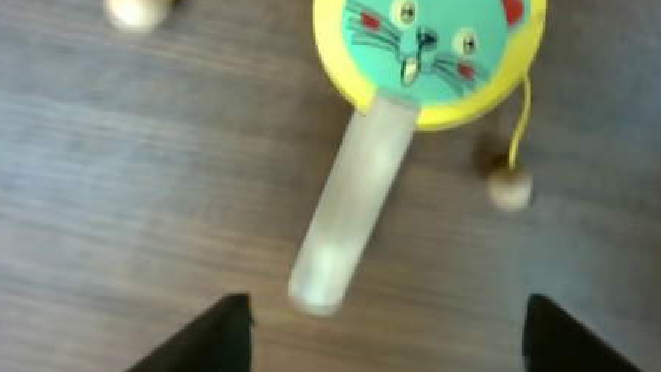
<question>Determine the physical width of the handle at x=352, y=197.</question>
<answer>1.5 centimeters</answer>
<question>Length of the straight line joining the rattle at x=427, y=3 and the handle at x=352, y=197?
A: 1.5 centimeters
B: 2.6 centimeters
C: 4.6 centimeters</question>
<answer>C</answer>
